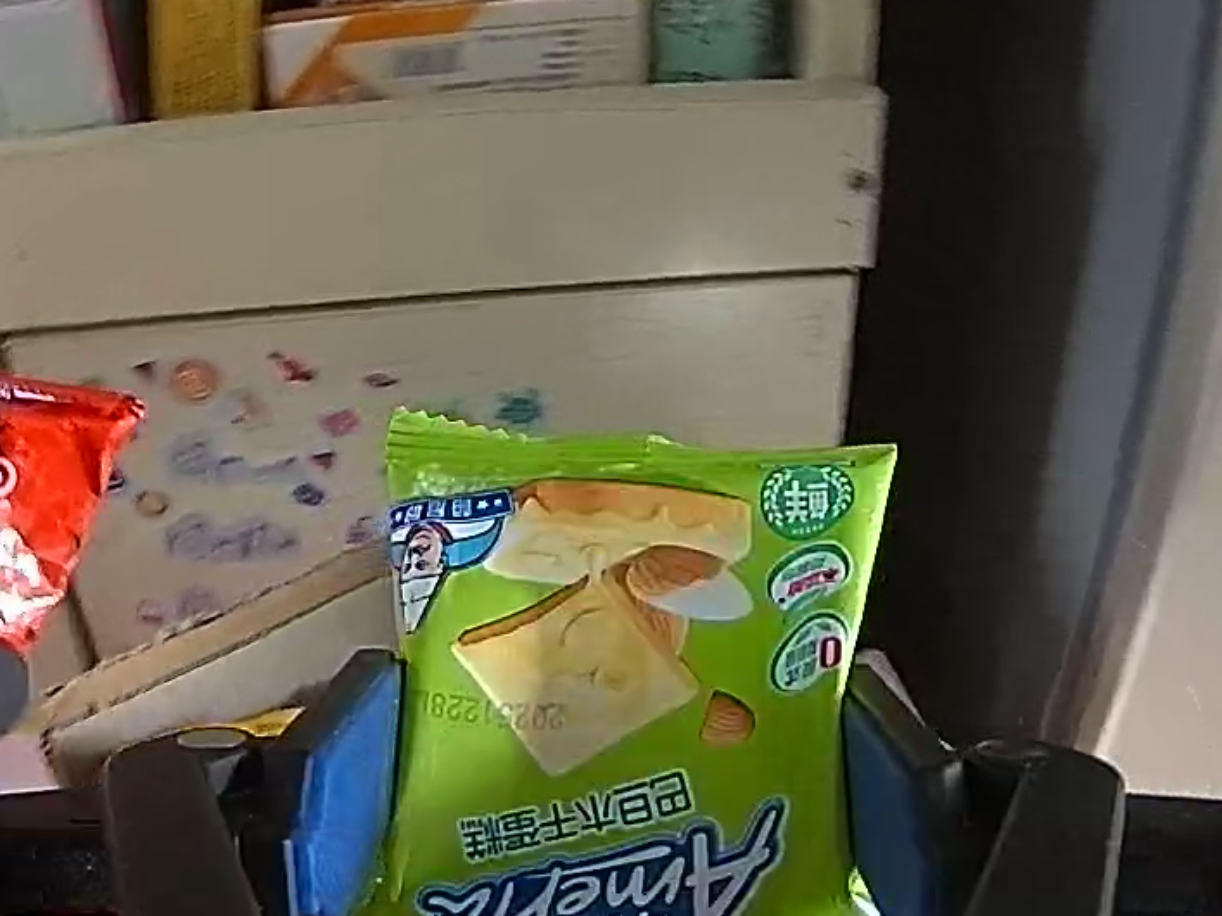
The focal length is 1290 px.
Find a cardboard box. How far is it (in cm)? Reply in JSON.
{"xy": [519, 37], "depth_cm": 37.1}
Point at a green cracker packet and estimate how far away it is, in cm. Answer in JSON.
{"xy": [624, 623], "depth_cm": 14.1}
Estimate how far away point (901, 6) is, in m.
0.492
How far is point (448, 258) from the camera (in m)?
0.366
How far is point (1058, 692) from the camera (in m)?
0.436
